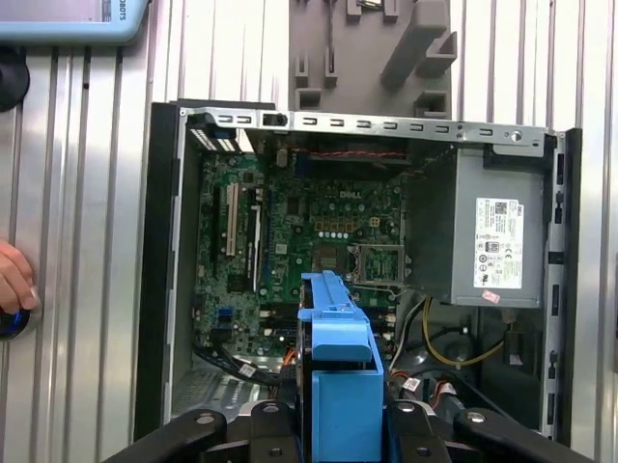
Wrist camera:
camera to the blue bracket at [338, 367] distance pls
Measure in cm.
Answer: Around 11.7 centimeters.
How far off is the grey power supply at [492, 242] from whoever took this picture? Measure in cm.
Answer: Close to 33.0 centimeters.
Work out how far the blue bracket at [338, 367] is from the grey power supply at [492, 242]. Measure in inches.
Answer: Around 10.4 inches, point to point.
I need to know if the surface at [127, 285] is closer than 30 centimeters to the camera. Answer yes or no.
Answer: No.
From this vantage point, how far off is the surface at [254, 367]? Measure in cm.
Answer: It's roughly 38.8 centimeters from the lens.
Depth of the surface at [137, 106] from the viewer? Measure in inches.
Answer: Somewhere near 19.0 inches.
